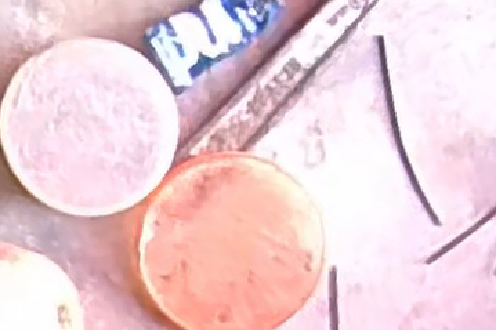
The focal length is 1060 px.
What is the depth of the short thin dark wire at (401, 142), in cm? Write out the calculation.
Endpoints: (374, 38), (434, 226)
Physical size: about 10.9 cm
Apparent size = sqrt((434 - 374)^2 + (226 - 38)^2) = 197 px
Depth = focal length * physical size / apparent size = 1060 * 10.9 / 197 = 58.6 cm
